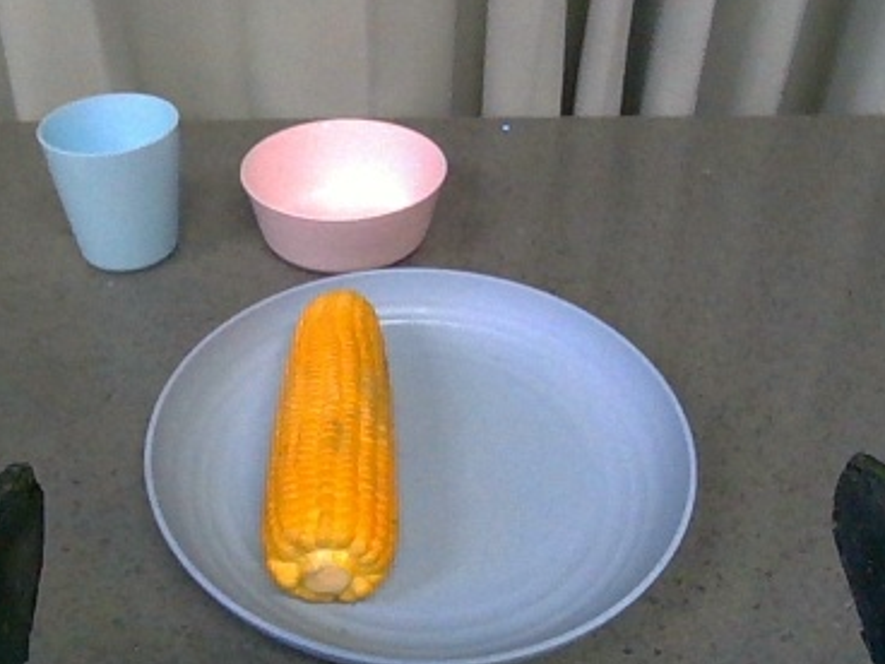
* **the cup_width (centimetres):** 6.4
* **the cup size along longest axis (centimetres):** 9.9
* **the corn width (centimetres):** 4.6
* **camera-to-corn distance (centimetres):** 34.7
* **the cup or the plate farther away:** cup
